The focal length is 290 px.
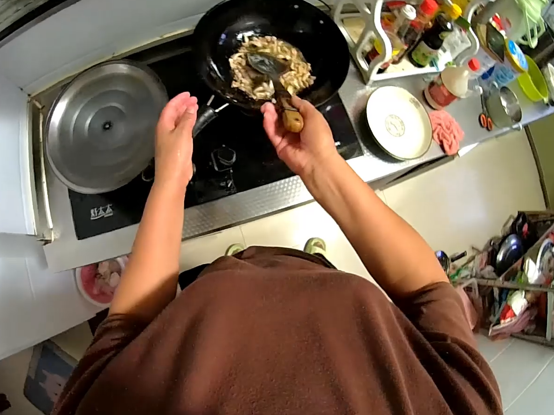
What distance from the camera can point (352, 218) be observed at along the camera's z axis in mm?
350

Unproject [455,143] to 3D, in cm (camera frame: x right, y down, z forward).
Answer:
(52.7, -17.6, 70.6)

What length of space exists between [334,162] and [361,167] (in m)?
0.371

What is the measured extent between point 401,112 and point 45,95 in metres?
1.014

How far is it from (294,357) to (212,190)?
0.474m

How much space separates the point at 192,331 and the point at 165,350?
0.032m

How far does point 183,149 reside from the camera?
0.365 m

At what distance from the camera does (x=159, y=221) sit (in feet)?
1.165

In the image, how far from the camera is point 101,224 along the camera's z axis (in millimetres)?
597

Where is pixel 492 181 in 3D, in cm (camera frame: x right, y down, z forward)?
(223.8, -23.1, 232.1)

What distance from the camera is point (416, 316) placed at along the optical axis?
0.900ft

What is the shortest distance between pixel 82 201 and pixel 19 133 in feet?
0.923

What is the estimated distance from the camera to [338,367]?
20.2 centimetres

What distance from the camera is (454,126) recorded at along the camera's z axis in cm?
71.8

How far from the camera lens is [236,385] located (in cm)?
18.9

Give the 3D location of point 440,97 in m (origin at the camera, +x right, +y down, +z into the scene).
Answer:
(0.470, -0.295, 0.667)

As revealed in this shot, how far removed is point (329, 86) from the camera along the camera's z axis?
22.83 inches

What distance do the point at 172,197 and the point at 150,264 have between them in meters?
0.096
